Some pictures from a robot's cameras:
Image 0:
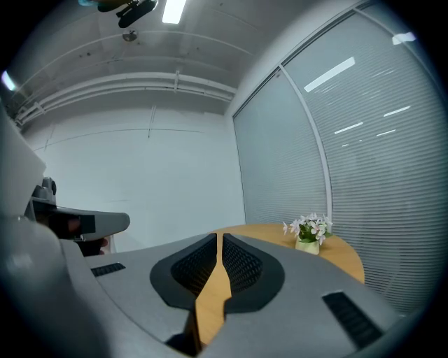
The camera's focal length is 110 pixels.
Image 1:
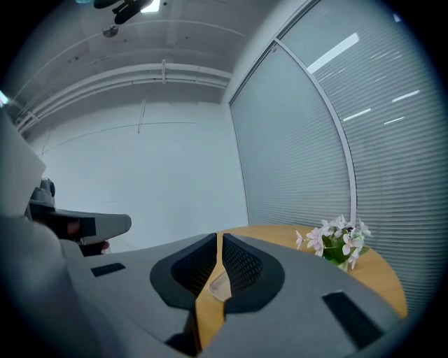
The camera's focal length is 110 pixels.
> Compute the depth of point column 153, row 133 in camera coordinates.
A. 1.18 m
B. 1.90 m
A. 1.18 m
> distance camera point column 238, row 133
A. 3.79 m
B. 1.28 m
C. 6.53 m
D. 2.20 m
B. 1.28 m
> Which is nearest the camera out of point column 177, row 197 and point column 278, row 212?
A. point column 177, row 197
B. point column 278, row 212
B. point column 278, row 212
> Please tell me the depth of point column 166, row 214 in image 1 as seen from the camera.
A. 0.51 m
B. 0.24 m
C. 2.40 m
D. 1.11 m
D. 1.11 m
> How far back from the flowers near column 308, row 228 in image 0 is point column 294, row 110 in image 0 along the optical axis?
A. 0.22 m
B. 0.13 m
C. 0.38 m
C. 0.38 m
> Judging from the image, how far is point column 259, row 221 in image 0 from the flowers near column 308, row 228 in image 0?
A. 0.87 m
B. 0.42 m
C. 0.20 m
A. 0.87 m
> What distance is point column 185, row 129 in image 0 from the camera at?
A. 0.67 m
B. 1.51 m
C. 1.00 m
B. 1.51 m
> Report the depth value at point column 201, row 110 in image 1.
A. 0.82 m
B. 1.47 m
B. 1.47 m
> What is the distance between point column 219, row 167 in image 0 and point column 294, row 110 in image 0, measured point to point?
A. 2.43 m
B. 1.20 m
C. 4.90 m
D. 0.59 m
B. 1.20 m
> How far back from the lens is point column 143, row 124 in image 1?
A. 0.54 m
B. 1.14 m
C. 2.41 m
B. 1.14 m
